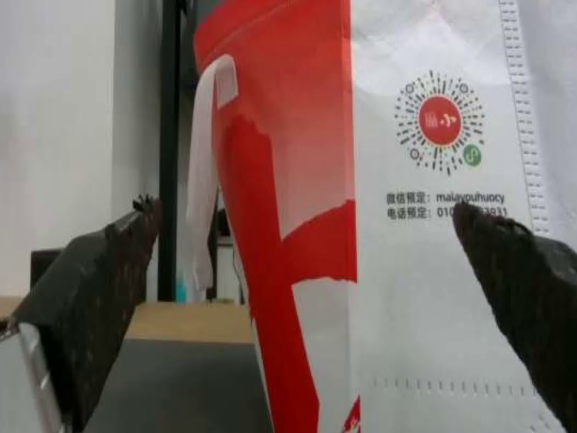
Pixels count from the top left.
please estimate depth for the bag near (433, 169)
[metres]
0.186 m
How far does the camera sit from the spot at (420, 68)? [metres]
0.195 m
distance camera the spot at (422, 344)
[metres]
0.179 m
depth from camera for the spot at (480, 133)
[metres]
0.189 m
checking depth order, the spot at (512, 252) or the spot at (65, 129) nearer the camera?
the spot at (512, 252)
